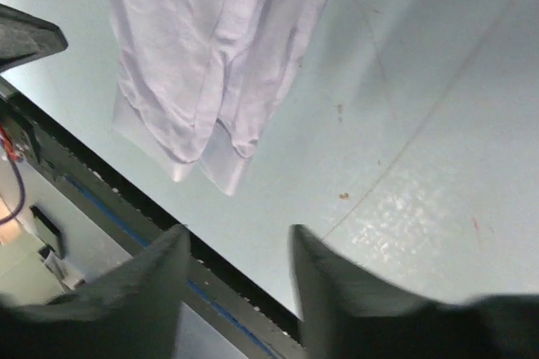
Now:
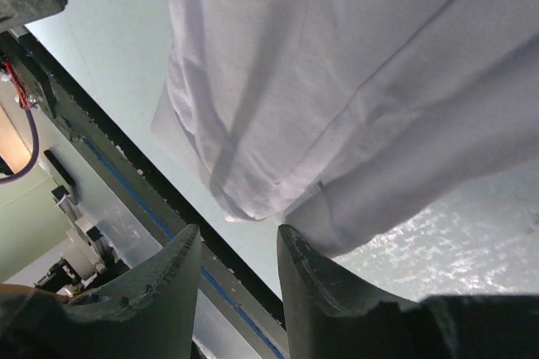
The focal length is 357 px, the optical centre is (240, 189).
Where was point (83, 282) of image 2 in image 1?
hidden
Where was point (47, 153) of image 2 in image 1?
[33, 208]
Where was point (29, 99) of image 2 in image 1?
[16, 151]
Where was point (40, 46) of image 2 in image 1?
[27, 101]
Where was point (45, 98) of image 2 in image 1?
[30, 144]
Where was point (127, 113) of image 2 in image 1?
[99, 136]
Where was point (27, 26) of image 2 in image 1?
[13, 83]
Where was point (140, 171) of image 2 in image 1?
[115, 189]
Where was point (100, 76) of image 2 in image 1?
[75, 109]
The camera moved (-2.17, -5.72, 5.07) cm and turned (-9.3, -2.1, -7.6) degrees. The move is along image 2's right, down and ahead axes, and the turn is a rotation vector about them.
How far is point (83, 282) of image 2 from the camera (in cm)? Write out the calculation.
Match in image 1: hidden, so can't triangulate
Depth by eye ~ 98.9 cm
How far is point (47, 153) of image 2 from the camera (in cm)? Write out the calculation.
Match in image 1: (33, 208)
Lens distortion: small
Without the rotation = (33, 208) rotated by (9.3, 2.1, 7.6) degrees = (51, 124)
Disparity in y = 124 - 153 = -29 px
Pixels from centre = 124 - 189 = -65 px
Depth = (focal length * move down - pixels from centre * move ahead) / disparity = (357 * (-5.72) - (-65) * 5.07) / (-29) = (-2042.04 - (-329.55)) / (-29) = -1712.49 / (-29) = 59.1 cm
